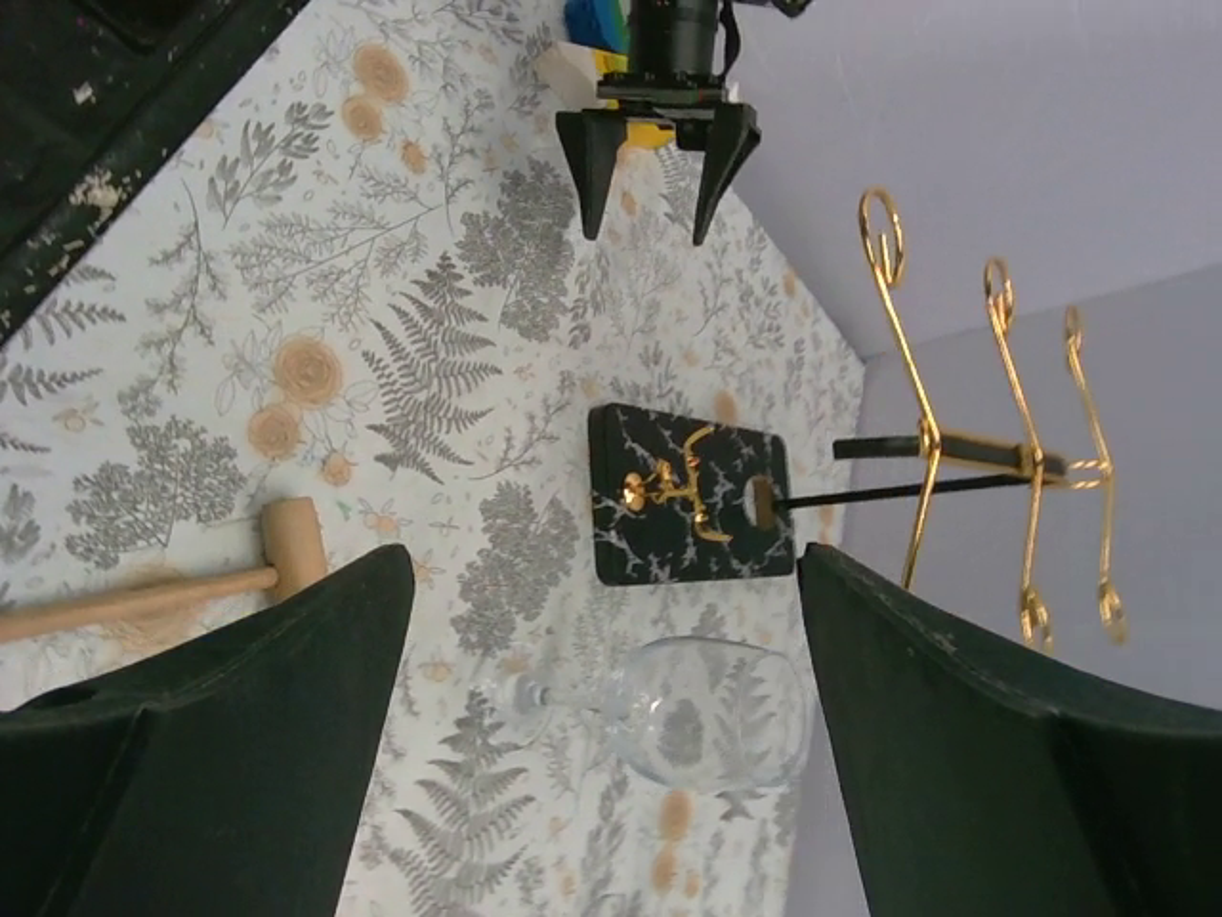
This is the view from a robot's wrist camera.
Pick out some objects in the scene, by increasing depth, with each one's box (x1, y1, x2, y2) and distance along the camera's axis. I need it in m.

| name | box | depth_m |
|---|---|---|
| wooden mallet | [0, 499, 327, 644] | 0.375 |
| gold hook rack | [622, 424, 731, 543] | 0.602 |
| black box with gold hooks | [588, 403, 794, 586] | 0.610 |
| wooden mallet | [750, 474, 1029, 529] | 0.716 |

